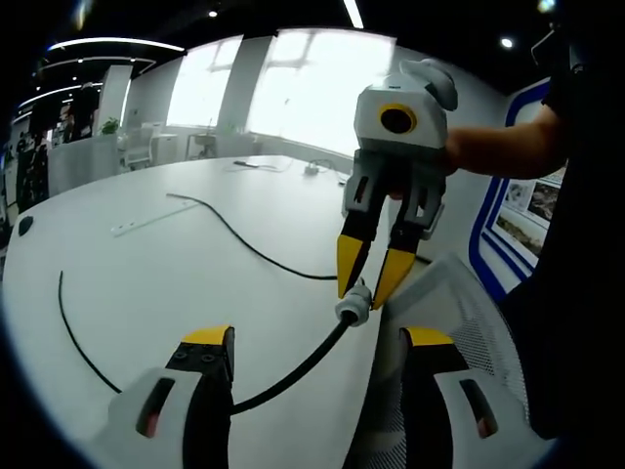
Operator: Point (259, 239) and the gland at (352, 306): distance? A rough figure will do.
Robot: about 39cm
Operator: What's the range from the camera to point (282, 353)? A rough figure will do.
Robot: about 25cm
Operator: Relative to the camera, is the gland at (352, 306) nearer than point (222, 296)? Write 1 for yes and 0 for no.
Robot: 1
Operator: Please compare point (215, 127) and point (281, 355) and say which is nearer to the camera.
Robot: point (281, 355)
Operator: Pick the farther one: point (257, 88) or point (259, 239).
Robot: point (257, 88)
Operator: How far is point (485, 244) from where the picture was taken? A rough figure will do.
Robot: about 156cm
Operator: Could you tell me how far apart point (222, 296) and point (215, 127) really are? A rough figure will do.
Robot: about 363cm
